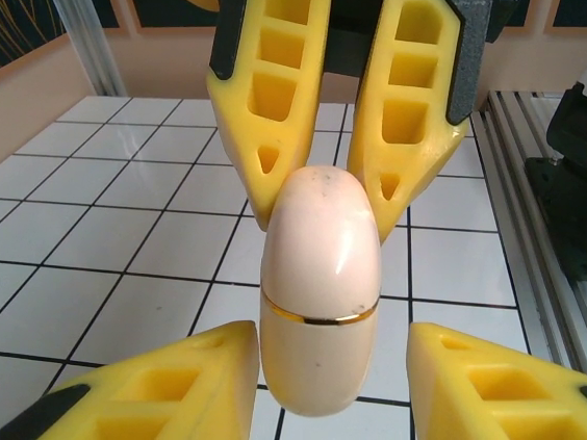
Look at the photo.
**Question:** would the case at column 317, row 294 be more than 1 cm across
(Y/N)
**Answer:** Y

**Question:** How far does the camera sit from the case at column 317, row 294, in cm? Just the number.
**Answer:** 6.9

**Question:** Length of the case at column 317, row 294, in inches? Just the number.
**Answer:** 2.0

